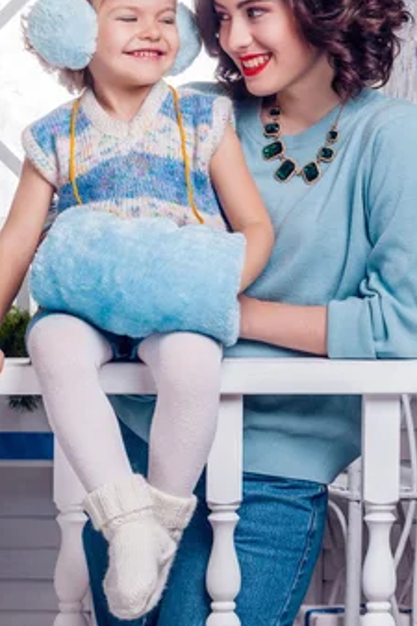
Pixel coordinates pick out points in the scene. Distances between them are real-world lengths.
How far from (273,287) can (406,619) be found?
1.78 m

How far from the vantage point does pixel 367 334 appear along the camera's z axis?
1668 mm

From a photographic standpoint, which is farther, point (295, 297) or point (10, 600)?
point (10, 600)

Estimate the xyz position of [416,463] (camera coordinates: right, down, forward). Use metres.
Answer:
(0.45, 0.32, 3.21)

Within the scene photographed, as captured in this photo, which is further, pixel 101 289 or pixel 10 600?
pixel 10 600

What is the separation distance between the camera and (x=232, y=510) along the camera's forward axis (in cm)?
162

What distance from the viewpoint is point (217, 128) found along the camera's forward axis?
1.78m

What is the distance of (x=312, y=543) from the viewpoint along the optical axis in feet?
5.79

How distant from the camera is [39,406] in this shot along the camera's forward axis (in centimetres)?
336

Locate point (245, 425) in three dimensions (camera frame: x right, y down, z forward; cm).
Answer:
(4, 13, 176)

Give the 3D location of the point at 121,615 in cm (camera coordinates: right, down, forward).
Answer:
(-9, 30, 150)

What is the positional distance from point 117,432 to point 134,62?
50cm

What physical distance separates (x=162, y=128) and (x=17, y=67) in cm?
207

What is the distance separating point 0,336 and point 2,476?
560 millimetres

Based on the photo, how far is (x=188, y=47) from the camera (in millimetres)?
1875

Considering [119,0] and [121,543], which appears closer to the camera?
[121,543]

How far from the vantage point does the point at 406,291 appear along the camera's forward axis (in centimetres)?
166

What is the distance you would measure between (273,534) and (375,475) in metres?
0.18

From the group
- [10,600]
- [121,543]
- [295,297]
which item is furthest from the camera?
[10,600]

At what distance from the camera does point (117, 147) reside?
1.77m

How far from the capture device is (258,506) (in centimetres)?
173

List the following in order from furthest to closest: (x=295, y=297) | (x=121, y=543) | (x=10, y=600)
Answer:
(x=10, y=600)
(x=295, y=297)
(x=121, y=543)

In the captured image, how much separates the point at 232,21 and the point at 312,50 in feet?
0.34
